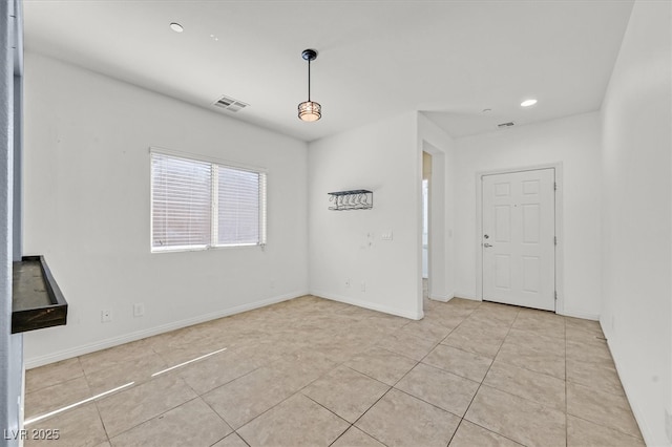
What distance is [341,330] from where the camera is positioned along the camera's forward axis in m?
3.35

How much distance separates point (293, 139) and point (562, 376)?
4439mm

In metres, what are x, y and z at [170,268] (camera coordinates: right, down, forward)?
(-1.91, 0.51, 3.32)

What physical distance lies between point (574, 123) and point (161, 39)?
15.8 feet

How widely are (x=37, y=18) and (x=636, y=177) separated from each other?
4319mm

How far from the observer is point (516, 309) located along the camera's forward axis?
13.6 feet

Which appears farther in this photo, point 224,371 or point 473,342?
point 473,342

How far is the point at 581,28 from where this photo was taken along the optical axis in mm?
2186

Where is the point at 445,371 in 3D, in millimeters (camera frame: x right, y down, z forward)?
(916, 1240, 2404)

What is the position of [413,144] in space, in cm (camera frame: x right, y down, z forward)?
(100, -103, 372)

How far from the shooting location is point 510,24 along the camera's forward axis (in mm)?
2156

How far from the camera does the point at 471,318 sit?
12.2 feet

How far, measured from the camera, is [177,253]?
338 centimetres

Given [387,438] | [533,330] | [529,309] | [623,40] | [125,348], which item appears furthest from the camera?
[529,309]

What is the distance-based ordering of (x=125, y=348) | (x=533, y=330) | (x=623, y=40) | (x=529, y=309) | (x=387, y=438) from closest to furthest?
(x=387, y=438)
(x=623, y=40)
(x=125, y=348)
(x=533, y=330)
(x=529, y=309)

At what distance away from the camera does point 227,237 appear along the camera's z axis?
12.8 feet

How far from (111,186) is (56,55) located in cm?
118

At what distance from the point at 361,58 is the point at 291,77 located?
742 millimetres

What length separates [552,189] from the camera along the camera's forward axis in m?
3.99

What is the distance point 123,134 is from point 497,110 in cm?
435

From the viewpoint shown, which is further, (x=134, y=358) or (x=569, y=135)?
(x=569, y=135)

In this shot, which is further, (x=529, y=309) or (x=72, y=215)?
(x=529, y=309)

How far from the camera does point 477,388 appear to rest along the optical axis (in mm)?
2162
